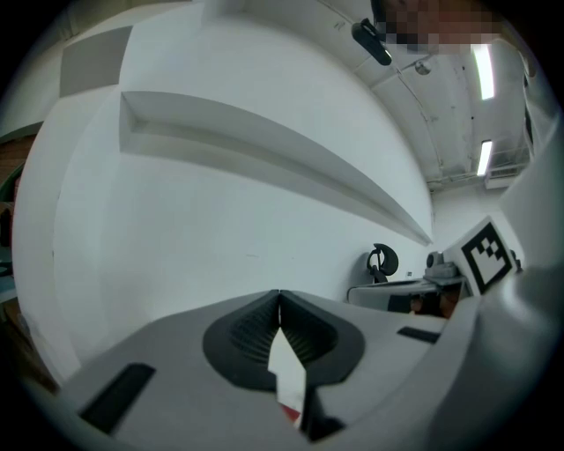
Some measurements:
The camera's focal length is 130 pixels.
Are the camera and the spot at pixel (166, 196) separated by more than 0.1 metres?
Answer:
yes
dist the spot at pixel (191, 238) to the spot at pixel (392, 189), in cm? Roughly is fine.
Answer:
approximately 114 centimetres
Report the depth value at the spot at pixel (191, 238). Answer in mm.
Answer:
approximately 372 millimetres
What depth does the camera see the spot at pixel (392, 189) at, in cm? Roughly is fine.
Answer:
approximately 74 centimetres
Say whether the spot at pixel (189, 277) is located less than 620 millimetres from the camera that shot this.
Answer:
yes
